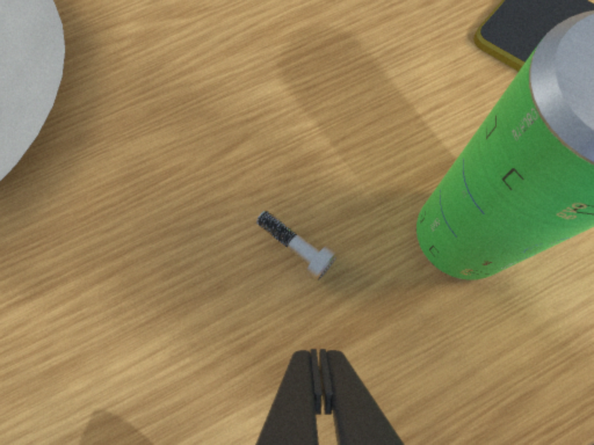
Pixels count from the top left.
<question>Does the surface at (441,305) sit beyond the 38 cm mark from the camera?</question>
<answer>No.</answer>
<question>Report the depth value at the bolt at (298,246). Answer in cm. Digits only.</question>
<answer>21.5</answer>
<question>Camera-wise, the surface at (343,169) or the can at (521,166), which is closer?</question>
<answer>can at (521,166)</answer>
<question>The surface at (265,271): more than 10 cm from the lens or not?</question>
<answer>Yes.</answer>
<question>What distance is the surface at (339,94) from the camera at? Answer in cm. Digits only.</question>
<answer>26.1</answer>
<question>What's the depth of the surface at (446,75) in this frame? Answer in cm. Digits only.</question>
<answer>26.3</answer>
<question>What is the true 3D distance from the surface at (343,169) to the can at (521,166)? Answer in cm. Digits only.</question>
<answer>13.2</answer>
<question>If I drew a straight line from the surface at (186,208) to the bolt at (298,246), how long would it be? Answer in cm. Digits only.</question>
<answer>7.4</answer>
